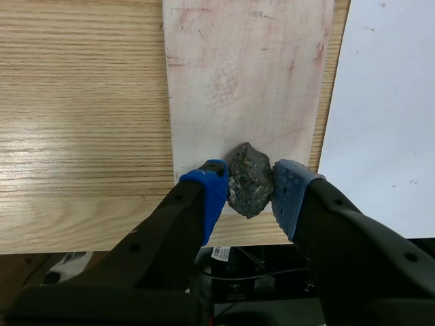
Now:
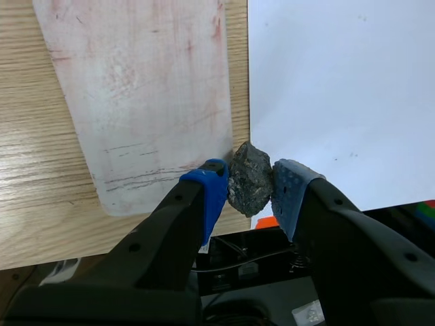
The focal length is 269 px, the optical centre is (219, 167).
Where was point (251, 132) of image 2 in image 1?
[322, 150]
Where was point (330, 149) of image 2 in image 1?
[391, 174]
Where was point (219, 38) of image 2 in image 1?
[319, 61]
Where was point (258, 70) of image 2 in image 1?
[340, 93]
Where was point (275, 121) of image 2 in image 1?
[346, 142]
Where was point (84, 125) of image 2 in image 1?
[180, 126]
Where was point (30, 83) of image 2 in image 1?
[135, 82]
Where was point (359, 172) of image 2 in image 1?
[414, 201]
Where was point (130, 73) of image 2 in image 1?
[233, 84]
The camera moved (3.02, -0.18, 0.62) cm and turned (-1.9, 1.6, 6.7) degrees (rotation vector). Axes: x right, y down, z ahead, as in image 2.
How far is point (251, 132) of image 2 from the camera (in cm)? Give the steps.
In image 1: (322, 150)
Lens distortion: small
Without the rotation = (322, 150) rotated by (1.9, -1.6, -6.7) degrees = (311, 130)
Parallax in x = 311 - 251 = 60 px
Pixels from centre = 311 - 219 = 92 px
Depth = (focal length * move right - pixels from centre * move ahead) / parallax = (269 * 3.02 - 92 * 0.62) / 60 = (812.38 - 57.04) / 60 = 755.34 / 60 = 12.6 cm
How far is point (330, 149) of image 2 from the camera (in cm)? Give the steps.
In image 1: (391, 174)
Lens distortion: small
Without the rotation = (391, 174) rotated by (1.9, -1.6, -6.7) degrees = (380, 146)
Parallax in x = 380 - 330 = 50 px
Pixels from centre = 380 - 219 = 161 px
Depth = (focal length * move right - pixels from centre * move ahead) / parallax = (269 * 3.02 - 161 * 0.62) / 50 = (812.38 - 99.82) / 50 = 712.56 / 50 = 14.3 cm
